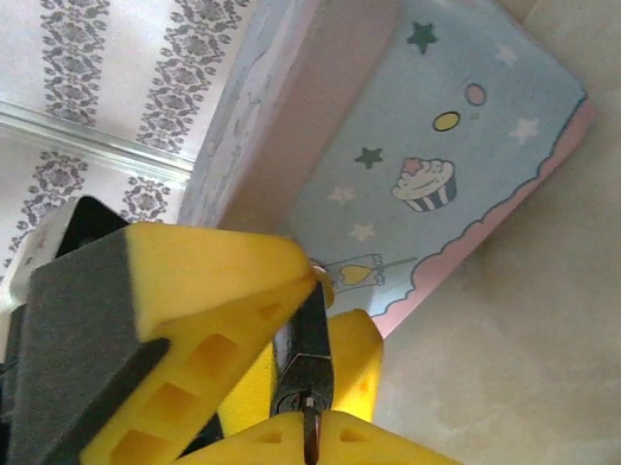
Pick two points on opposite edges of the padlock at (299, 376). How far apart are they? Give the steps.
Actual span: about 1.2 cm
Opposite edges: (279, 372), (333, 383)
Span in pixels = sqrt((333 - 279)^2 + (383 - 372)^2) = 55 px
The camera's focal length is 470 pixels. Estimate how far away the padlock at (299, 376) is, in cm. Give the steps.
Distance from the camera = focal length * actual span / span in pixels = 470 * 1.2 / 55 = 10.3 cm
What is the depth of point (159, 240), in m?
0.098
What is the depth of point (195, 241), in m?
0.100
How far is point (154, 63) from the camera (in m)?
0.584
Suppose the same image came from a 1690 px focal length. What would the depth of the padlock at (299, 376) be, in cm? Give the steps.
Distance from the camera = focal length * actual span / span in pixels = 1690 * 1.2 / 55 = 36.9 cm
